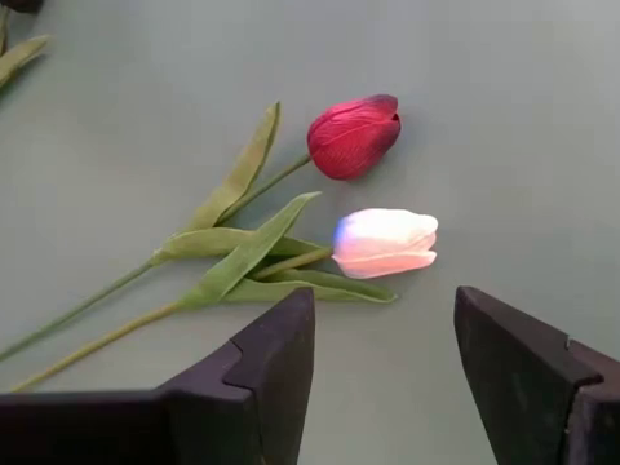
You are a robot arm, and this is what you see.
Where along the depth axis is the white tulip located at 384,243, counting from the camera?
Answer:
177 mm
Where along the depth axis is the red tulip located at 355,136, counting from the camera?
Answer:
190 mm
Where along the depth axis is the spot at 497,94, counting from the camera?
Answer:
191 mm
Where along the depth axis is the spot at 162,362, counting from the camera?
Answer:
253 mm
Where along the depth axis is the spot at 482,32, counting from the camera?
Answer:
198 mm
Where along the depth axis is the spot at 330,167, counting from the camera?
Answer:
198 mm
